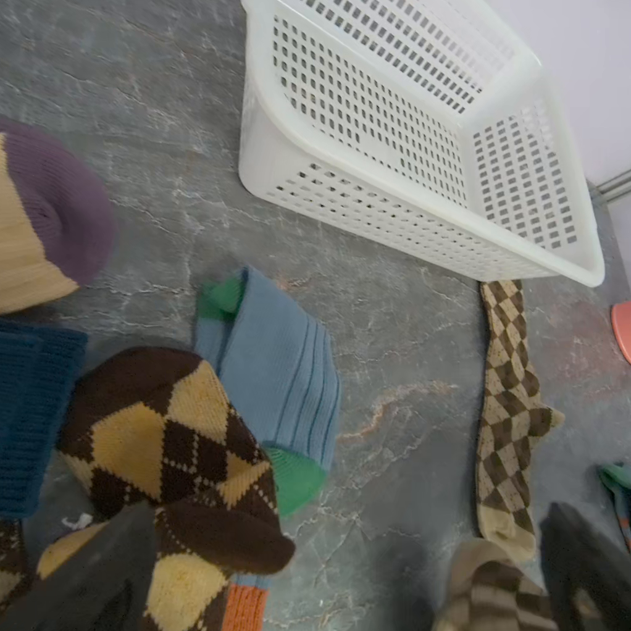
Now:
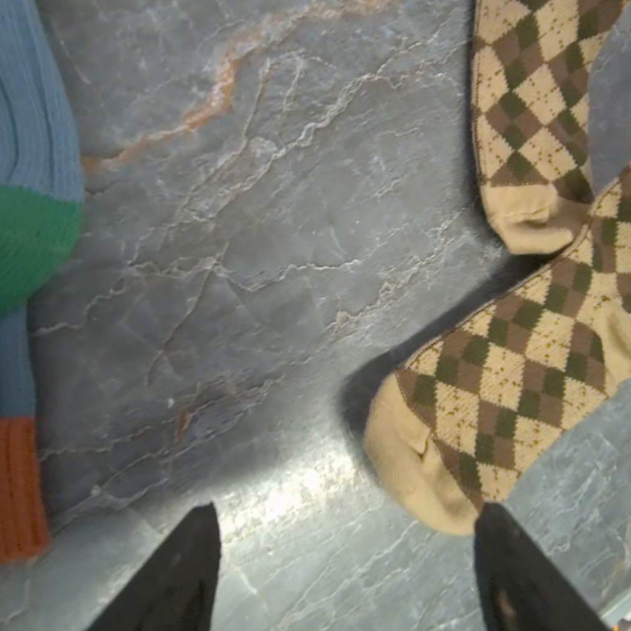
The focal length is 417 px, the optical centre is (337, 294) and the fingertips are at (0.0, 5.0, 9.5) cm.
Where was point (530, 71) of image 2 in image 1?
[505, 444]
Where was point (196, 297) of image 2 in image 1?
[345, 535]
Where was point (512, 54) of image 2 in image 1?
[499, 434]
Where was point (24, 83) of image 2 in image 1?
[327, 412]
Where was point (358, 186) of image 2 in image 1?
[425, 488]
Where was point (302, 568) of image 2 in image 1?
out of view
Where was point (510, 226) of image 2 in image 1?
[489, 533]
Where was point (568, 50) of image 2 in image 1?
[523, 439]
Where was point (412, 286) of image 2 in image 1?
[442, 560]
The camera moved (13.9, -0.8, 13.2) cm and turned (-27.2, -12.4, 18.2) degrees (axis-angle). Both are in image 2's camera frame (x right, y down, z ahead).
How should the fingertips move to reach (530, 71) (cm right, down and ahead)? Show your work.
Match in image 1: (505, 444)
Lens distortion: small
Without the rotation = (505, 444) rotated by (27.2, 12.4, -18.2) degrees = (627, 167)
Disparity in x = 627 − 530 = 97 px
Pixels from centre = 627 − 337 = 290 px
Depth = (focal length × move right − pixels from centre × move ahead) / disparity = (417 × 13.9 − 290 × 13.2) / 97 = (5796.3 − 3828) / 97 = 1968.3 / 97 = 20.3 cm
Right of the camera ≈ 9.3 cm
Down from the camera ≈ -10.1 cm
From the fingertips = (right, down, depth) − fingertips = (9.3, -10.1, 20.3) − (0.0, 5.0, 9.5) = (9.3, -15.1, 10.8) cm
Between the fingers? no
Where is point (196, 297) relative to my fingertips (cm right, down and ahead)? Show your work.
Match in image 1: (345, 535)
Lens distortion: small
Without the rotation = (345, 535) rotated by (27.2, 12.4, -18.2) degrees = (469, 295)
Disparity in x = 469 − 196 = 273 px
Pixels from centre = 469 − 337 = 132 px
Depth = (focal length × move right − pixels from centre × move ahead) / disparity = (417 × 13.9 − 132 × 13.2) / 273 = (5796.3 − 1742.4) / 273 = 4053.9 / 273 = 14.8 cm
Right of the camera = (x − centre x) × depth / focal length = (196 − 337) × 14.8 / 417 = -5.0 cm
Down from the camera = (y − centre y) × depth / focal length = (297 − 294) × 14.8 / 417 = 0.1 cm
From the fingertips = (right, down, depth) − fingertips = (-5.0, 0.1, 14.8) − (0.0, 5.0, 9.5) = (-5.0, -4.9, 5.3) cm
Between the fingers? no
